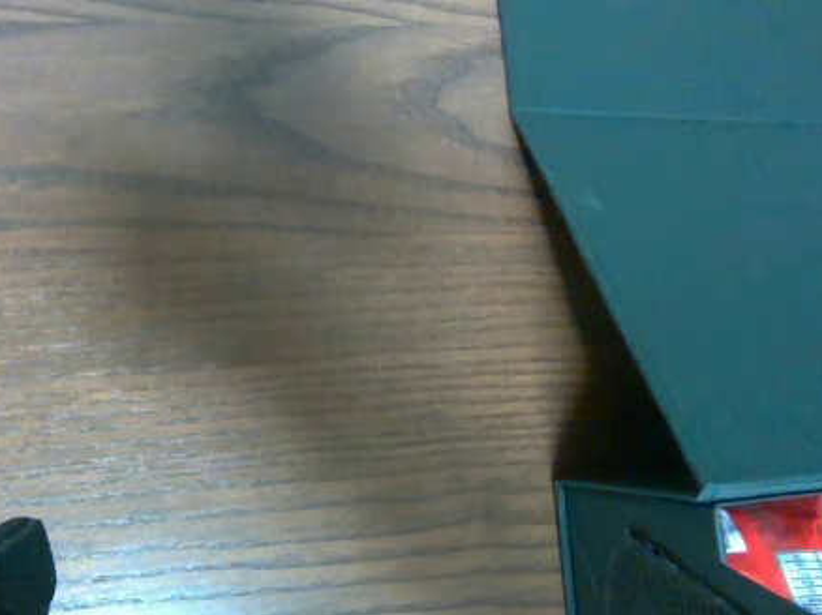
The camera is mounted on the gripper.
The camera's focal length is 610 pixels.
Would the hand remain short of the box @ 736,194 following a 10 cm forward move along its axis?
Yes.
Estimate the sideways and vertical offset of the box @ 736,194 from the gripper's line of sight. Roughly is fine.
Right: 19 cm, then up: 1 cm.
